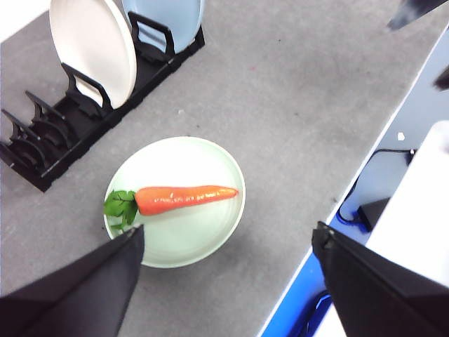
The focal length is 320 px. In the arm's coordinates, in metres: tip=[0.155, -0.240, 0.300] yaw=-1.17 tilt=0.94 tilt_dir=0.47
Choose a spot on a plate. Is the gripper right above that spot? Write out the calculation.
Plate: at (181, 235)
Where the gripper would land: (256, 328)
Offset right in the image ≈ -0.098 m
Offset up in the image ≈ 0.115 m
Image right, in the arm's axes = (cos(yaw), sin(yaw)) = (cos(-1.17), sin(-1.17)) = (0.390, -0.921)
Image up, in the arm's axes = (-sin(yaw), cos(yaw)) = (0.921, 0.390)
Move = offset right × image right + offset up × image up = -0.098 × (0.390, -0.921) + 0.115 × (0.921, 0.390) = (0.068, 0.135) m
Goal = tip + move = (0.155, -0.240) + (0.068, 0.135) = (0.223, -0.105) m
Distance to move = √(0.068² + 0.135²) = 0.151 m
Lined up (within 0.02 m)? 0.151 ≥ 0.02, so no
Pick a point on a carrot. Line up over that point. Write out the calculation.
Carrot: at (151, 200)
Where the gripper would land: (256, 328)
Offset right in the image ≈ -0.131 m
Offset up in the image ≈ 0.151 m
Image right, in the arm's axes = (cos(yaw), sin(yaw)) = (cos(-1.17), sin(-1.17)) = (0.390, -0.921)
Image up, in the arm's axes = (-sin(yaw), cos(yaw)) = (0.921, 0.390)
Move = offset right × image right + offset up × image up = -0.131 × (0.390, -0.921) + 0.151 × (0.921, 0.390) = (0.088, 0.180) m
Goal = tip + move = (0.155, -0.240) + (0.088, 0.180) = (0.243, -0.060) m
Distance to move = √(0.088² + 0.180²) = 0.200 m
Lined up to begin with (within 0.02 m)? 0.200 ≥ 0.02, so no
